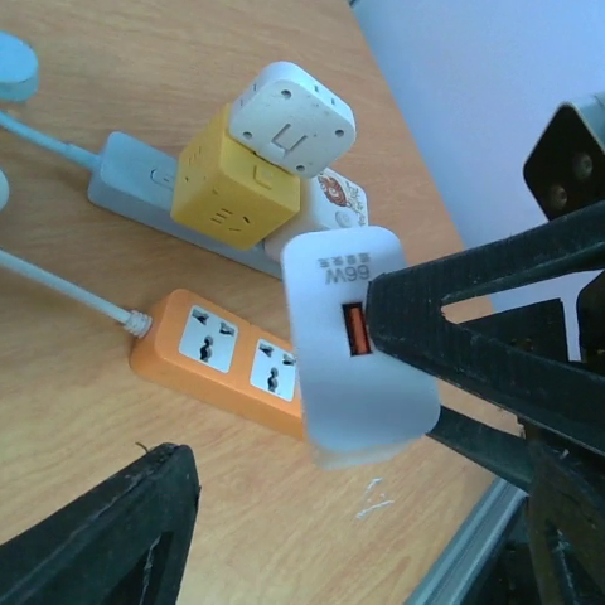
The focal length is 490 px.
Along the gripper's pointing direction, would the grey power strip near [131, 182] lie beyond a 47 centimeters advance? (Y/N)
N
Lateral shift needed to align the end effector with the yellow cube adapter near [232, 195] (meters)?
From here, 0.078 meters to the left.
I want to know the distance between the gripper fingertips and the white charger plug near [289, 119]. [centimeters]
roughly 23.3 centimeters
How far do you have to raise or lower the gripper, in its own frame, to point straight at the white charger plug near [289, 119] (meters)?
It's 0.042 meters up.
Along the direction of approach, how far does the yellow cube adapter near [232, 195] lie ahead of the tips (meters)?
The yellow cube adapter near [232, 195]: 0.219 meters.
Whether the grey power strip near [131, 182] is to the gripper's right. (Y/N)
N
